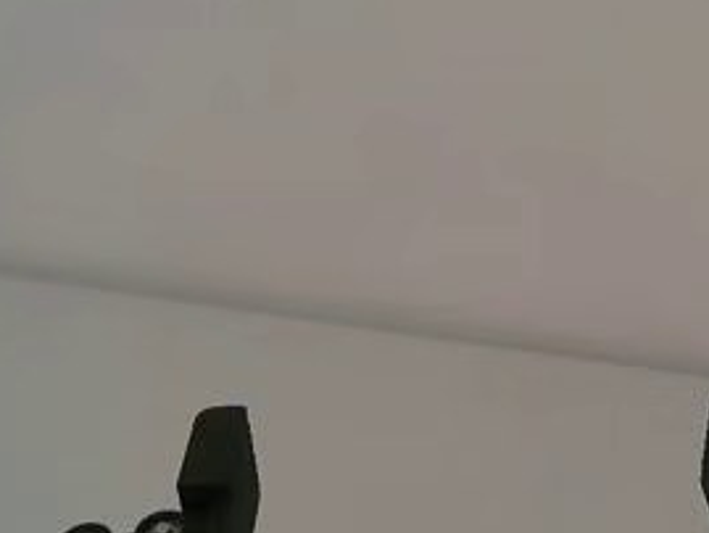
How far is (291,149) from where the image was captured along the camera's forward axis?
46.2cm

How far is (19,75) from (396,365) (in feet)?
0.721

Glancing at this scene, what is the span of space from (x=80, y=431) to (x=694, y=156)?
26.0cm

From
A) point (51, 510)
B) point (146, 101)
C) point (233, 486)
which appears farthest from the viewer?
point (146, 101)

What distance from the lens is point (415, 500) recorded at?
35.3 cm

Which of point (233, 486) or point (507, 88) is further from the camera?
point (507, 88)

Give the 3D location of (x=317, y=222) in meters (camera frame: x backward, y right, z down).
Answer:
(-0.473, -0.016, -0.019)

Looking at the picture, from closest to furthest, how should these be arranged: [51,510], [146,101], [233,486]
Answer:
[233,486]
[51,510]
[146,101]

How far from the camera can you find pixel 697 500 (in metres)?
0.354

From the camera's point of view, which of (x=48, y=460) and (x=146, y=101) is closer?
(x=48, y=460)

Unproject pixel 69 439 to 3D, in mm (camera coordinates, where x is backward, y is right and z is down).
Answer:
(-383, -103, 63)

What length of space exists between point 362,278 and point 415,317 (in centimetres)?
3.0

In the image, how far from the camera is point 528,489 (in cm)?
35.8

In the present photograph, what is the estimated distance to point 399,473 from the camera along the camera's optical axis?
14.39 inches

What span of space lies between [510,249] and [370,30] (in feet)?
0.360

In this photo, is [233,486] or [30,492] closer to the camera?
[233,486]

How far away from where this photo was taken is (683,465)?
370 millimetres

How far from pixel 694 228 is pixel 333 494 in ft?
0.617

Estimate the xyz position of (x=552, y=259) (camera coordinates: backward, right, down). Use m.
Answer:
(-0.446, 0.086, -0.003)

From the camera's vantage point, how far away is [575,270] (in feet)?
1.459

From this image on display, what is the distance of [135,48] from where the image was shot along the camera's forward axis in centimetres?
46.4

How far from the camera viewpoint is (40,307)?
0.467 metres

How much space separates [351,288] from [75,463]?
0.156 m
